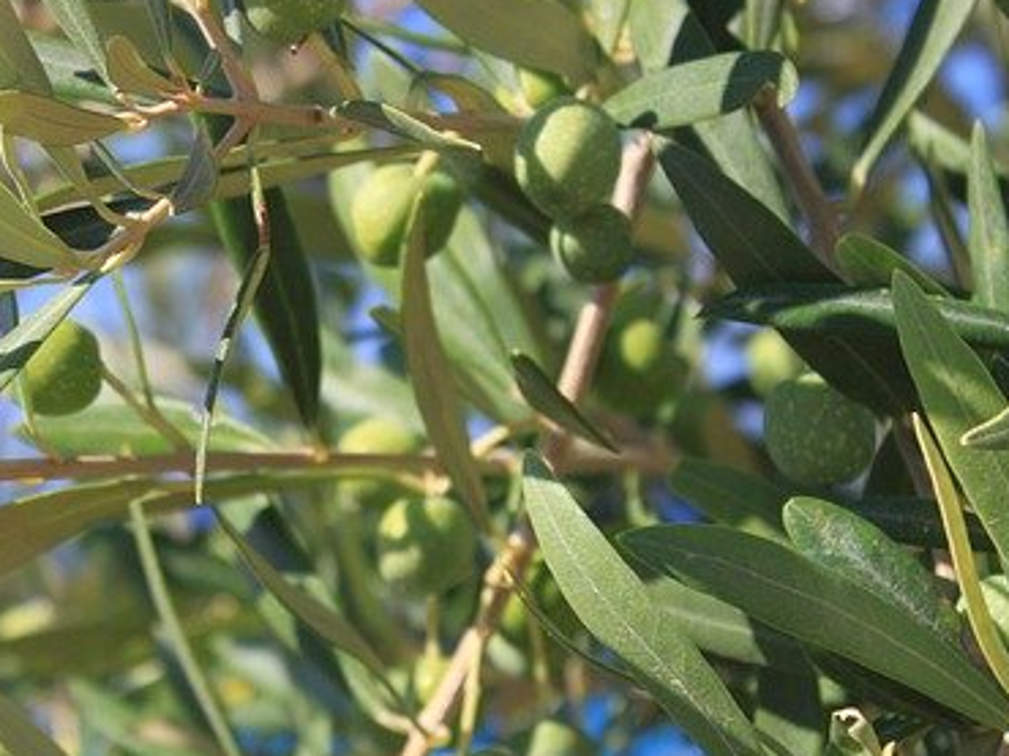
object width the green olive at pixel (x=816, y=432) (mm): 15
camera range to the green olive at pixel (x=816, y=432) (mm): 500
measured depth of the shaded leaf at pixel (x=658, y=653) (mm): 434
